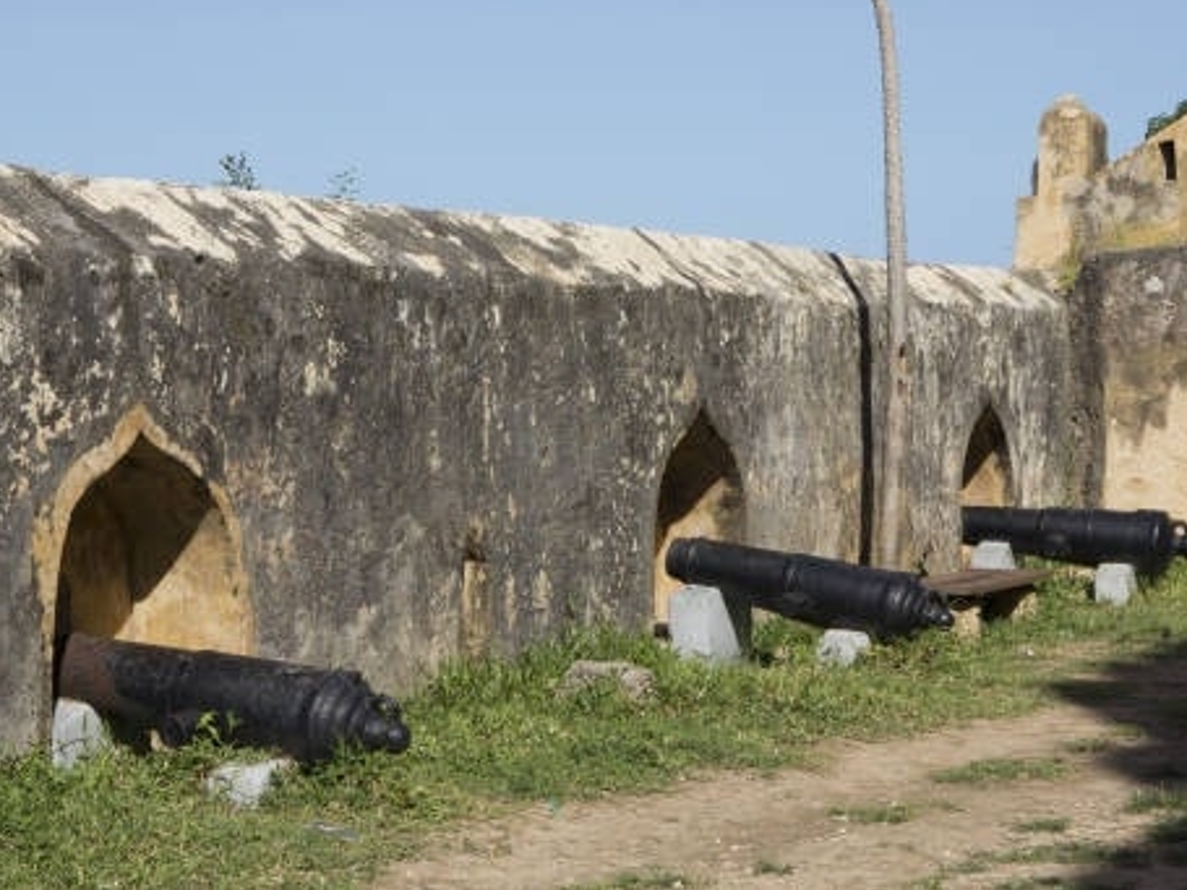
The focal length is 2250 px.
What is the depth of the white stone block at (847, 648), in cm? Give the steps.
Edges: (816, 648), (872, 648)
True size ≈ 28.1 cm
Size in the image = 872 − 816 = 56 px
Depth = focal length × true size / size in the image = 2250 × 28.1 / 56 = 1129.0 cm
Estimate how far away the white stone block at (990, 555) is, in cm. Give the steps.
Edges: (969, 560), (1017, 561)
True size ≈ 31.1 cm
Size in the image = √((1017 − 969)² + (561 − 560)²) = 48 px
Depth = focal length × true size / size in the image = 2250 × 31.1 / 48 = 1457.8 cm
